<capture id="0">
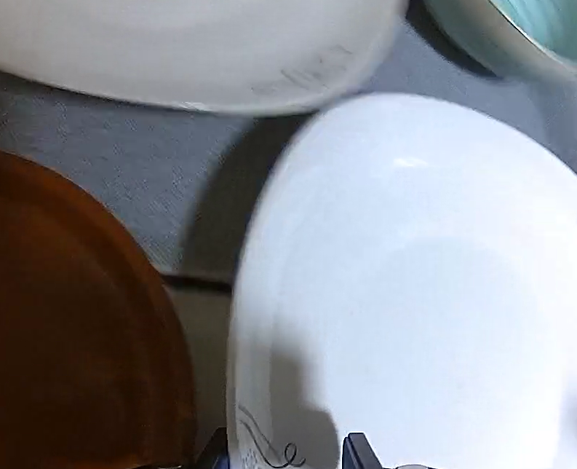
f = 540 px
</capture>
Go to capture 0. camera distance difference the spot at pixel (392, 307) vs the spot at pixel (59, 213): 1.7 in
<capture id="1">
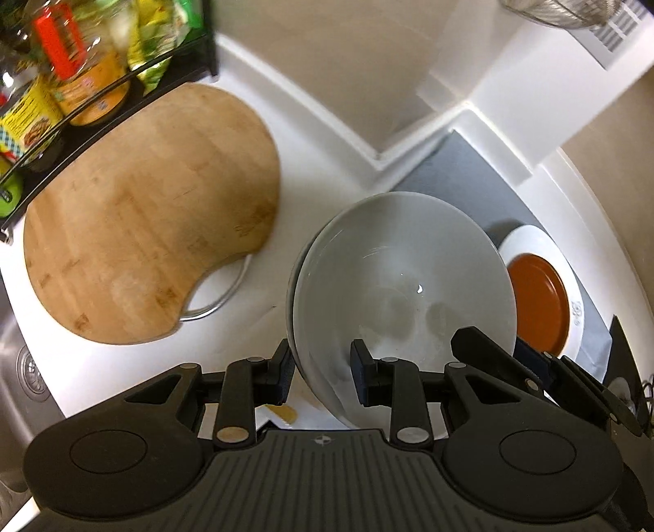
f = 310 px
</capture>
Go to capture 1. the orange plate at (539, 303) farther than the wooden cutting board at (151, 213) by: 2.6 in
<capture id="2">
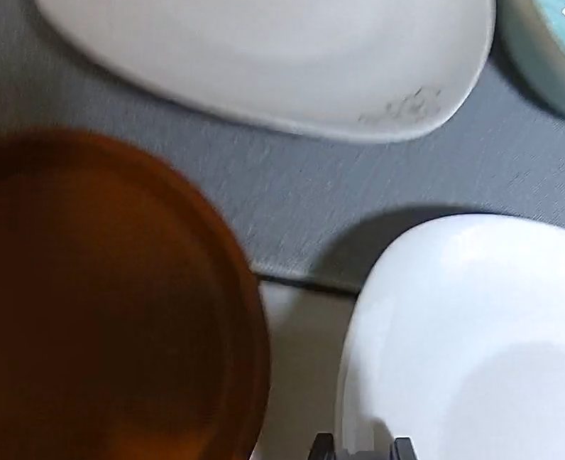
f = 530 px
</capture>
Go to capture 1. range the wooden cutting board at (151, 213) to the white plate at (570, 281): 21.1 in
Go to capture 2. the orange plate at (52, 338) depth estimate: 6.1 in
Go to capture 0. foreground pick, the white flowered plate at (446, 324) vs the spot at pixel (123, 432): The spot at pixel (123, 432)
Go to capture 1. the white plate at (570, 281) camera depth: 13.4 in
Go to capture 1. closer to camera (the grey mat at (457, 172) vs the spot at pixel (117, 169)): The spot at pixel (117, 169)
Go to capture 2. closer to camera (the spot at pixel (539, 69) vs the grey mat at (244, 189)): The grey mat at (244, 189)
